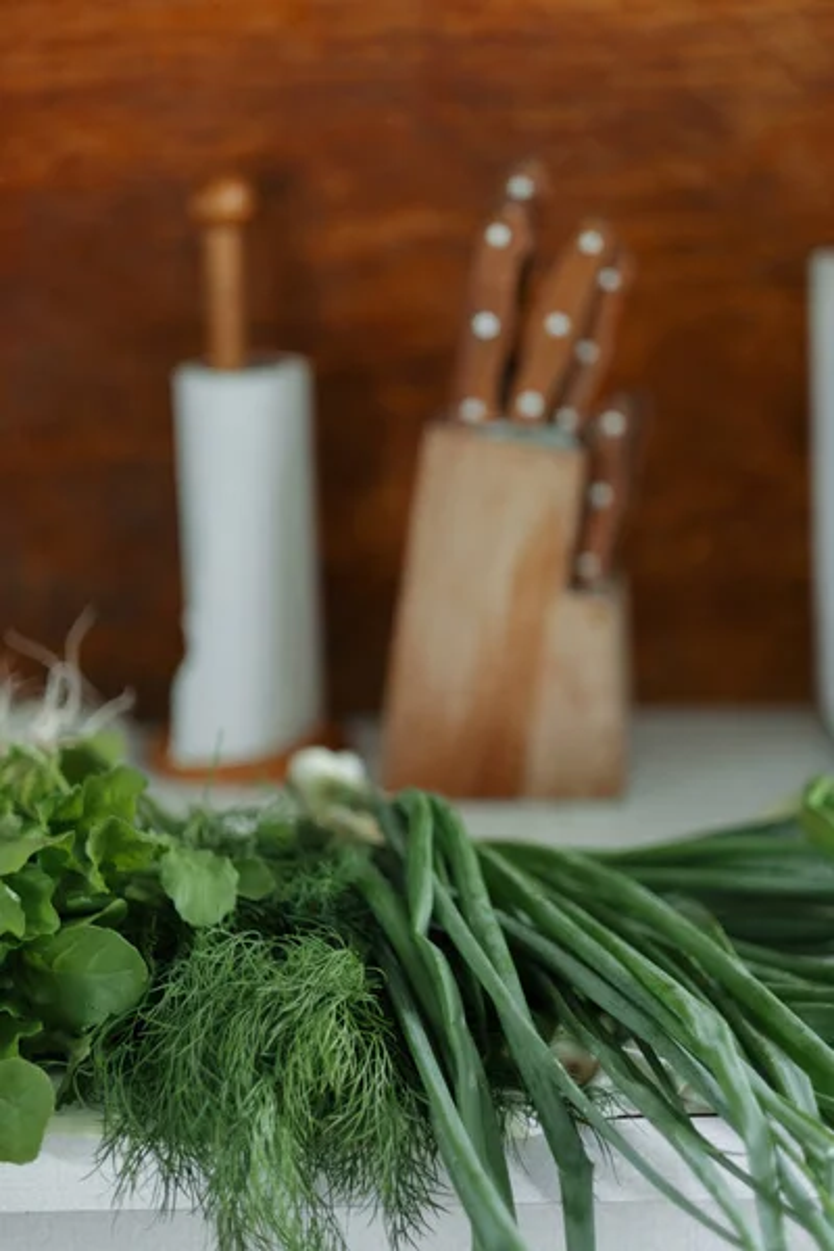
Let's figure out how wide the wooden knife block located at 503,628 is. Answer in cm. approximately 13 centimeters
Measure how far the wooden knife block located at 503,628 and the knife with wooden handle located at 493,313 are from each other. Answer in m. approximately 0.17 meters
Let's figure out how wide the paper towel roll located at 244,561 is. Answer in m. approximately 0.08 meters
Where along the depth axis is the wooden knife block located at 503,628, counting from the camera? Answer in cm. approximately 157 centimeters
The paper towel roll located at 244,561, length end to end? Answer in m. approximately 0.22 meters
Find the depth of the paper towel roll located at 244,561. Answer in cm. approximately 160 centimeters
